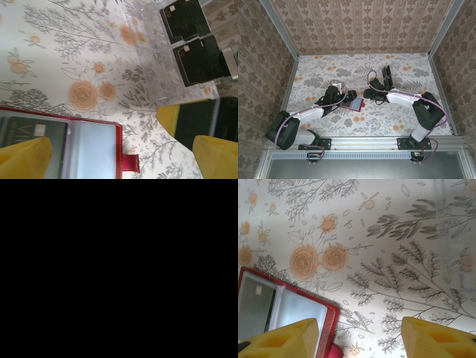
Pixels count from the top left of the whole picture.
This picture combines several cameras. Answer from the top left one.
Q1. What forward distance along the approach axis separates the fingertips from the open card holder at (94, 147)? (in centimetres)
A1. 6

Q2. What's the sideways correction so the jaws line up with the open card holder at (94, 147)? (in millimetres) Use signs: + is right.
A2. -32

